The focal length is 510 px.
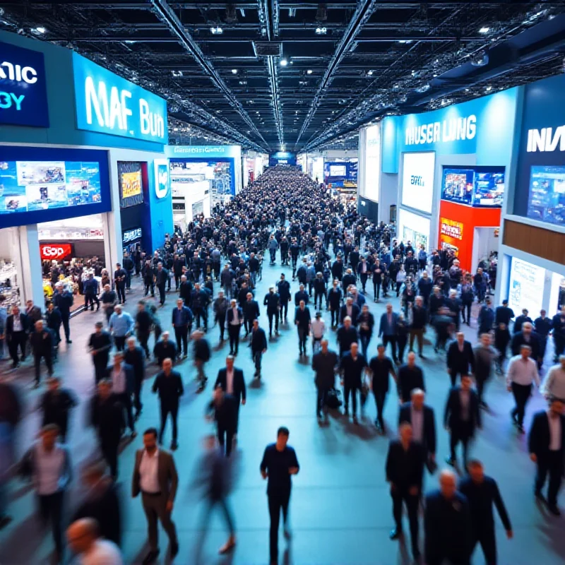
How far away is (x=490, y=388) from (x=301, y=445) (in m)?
3.96

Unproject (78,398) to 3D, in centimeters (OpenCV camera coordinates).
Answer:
(-346, 197, 874)

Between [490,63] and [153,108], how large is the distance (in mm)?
13497

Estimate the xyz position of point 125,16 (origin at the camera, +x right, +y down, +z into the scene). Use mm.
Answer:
(-4383, -7416, 14352)

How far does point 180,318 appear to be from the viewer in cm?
1000

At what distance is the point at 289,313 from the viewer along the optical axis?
14.4 metres

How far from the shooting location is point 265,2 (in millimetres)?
10445

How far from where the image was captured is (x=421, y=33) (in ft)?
48.0

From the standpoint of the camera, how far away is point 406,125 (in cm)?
2572

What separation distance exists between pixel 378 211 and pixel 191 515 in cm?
2844

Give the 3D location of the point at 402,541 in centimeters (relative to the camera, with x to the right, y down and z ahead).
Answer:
(122, 261, 520)

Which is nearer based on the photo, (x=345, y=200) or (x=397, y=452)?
(x=397, y=452)

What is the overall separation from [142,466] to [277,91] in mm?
21639

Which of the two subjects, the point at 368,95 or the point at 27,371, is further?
the point at 368,95

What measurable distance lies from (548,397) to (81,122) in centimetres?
1325

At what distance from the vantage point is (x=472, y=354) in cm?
798

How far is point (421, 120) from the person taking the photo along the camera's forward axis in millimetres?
23234

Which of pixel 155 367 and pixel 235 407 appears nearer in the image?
pixel 235 407

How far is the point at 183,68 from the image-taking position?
1950 cm

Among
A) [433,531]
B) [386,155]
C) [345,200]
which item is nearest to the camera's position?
[433,531]

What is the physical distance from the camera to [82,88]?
14336mm

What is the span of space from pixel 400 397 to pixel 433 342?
4.81 meters

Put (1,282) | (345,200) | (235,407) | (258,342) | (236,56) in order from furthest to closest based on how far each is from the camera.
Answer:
(345,200)
(236,56)
(1,282)
(258,342)
(235,407)
